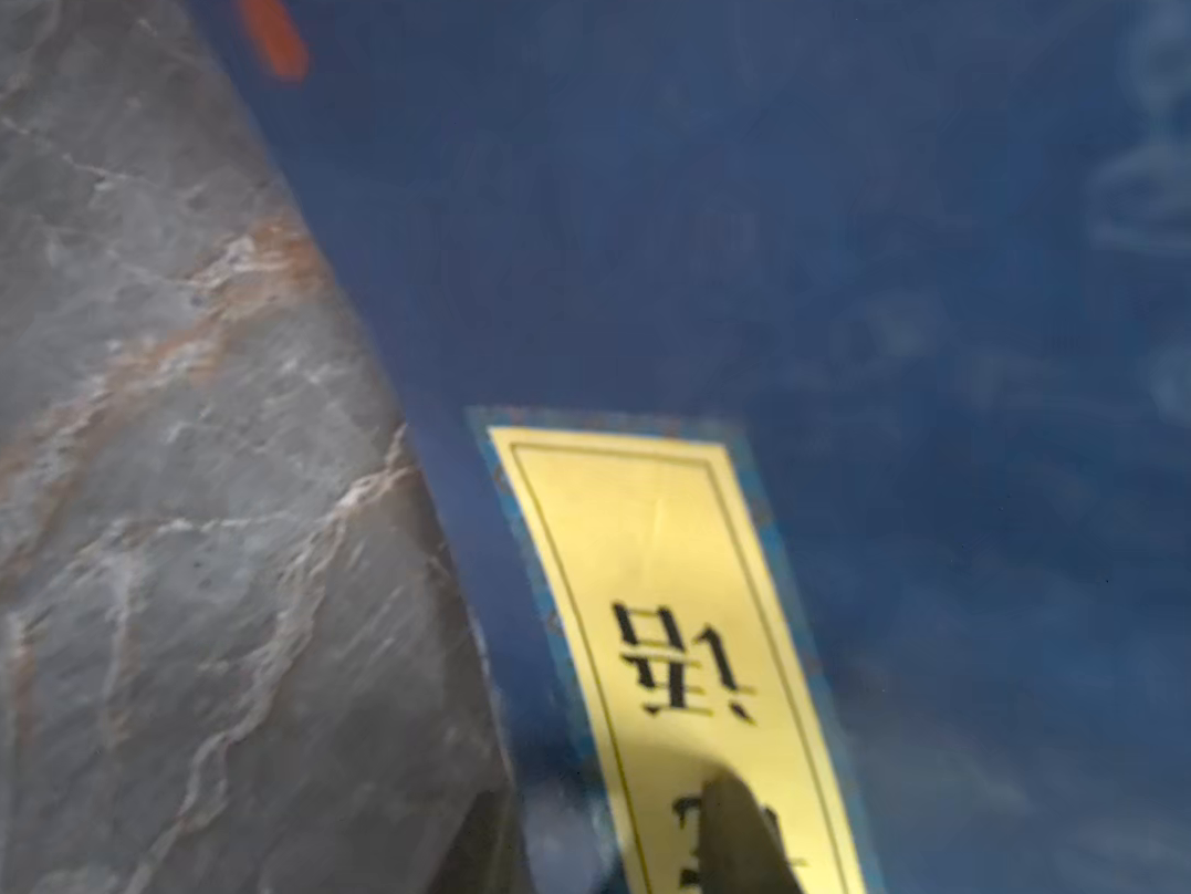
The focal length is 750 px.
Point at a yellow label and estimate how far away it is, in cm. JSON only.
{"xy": [637, 517], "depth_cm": 9.5}
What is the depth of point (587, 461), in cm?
9.5
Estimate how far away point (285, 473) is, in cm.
10.0
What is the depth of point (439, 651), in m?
0.103
